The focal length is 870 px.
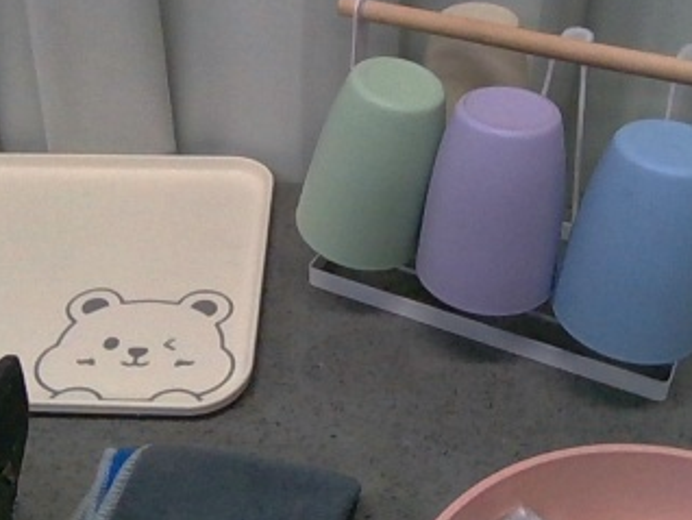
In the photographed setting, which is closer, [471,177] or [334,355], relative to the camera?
[471,177]

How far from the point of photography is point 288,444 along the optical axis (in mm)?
463

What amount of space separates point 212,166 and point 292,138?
0.235ft

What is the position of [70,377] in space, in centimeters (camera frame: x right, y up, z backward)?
(-15.8, -6.7, -49.5)

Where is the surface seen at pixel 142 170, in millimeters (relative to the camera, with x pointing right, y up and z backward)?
(-162, 71, -680)

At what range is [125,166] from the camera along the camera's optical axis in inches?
26.74

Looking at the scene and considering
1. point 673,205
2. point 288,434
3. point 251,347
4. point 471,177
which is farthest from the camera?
point 251,347

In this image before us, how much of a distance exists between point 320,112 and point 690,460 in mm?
384

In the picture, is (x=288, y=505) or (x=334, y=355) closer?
(x=288, y=505)

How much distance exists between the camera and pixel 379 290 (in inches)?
21.44

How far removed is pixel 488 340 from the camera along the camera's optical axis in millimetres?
526

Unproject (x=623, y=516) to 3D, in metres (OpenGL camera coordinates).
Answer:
(0.105, -0.097, -0.344)

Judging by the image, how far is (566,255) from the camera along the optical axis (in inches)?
17.88

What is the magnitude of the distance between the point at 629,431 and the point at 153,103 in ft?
1.32

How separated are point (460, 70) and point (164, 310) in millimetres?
238

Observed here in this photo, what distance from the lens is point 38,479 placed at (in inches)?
17.16

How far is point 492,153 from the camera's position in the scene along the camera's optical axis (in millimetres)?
422

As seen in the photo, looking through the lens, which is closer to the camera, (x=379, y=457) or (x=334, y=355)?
(x=379, y=457)

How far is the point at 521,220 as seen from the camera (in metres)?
0.44

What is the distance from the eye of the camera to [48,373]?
49.6 cm

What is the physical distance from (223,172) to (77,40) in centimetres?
15.1

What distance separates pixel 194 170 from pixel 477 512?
16.89 inches

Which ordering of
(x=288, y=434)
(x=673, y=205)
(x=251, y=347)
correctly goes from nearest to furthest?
1. (x=673, y=205)
2. (x=288, y=434)
3. (x=251, y=347)
